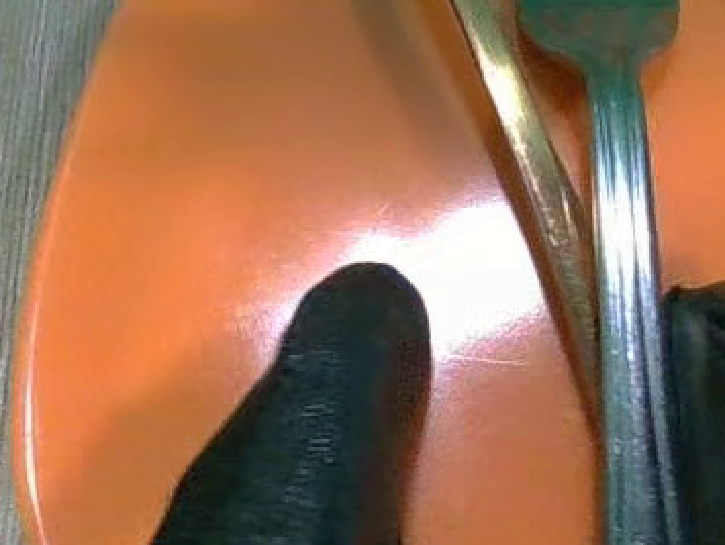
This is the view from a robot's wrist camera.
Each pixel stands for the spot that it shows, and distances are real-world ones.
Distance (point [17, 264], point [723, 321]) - 10.2 cm
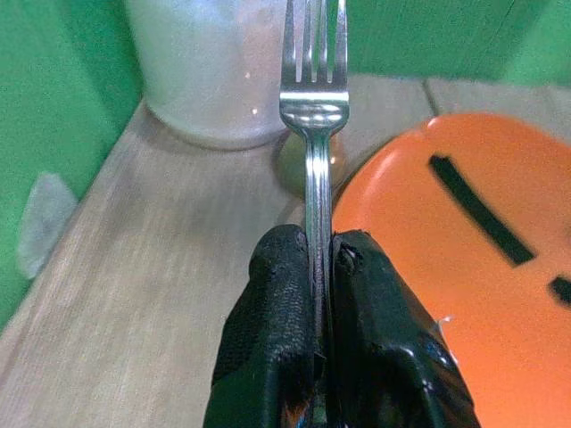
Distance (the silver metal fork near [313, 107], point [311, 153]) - 1.9 cm
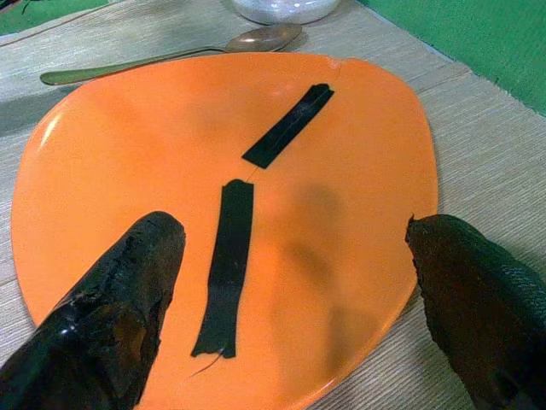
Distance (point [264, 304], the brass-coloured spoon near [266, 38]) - 21.4 cm
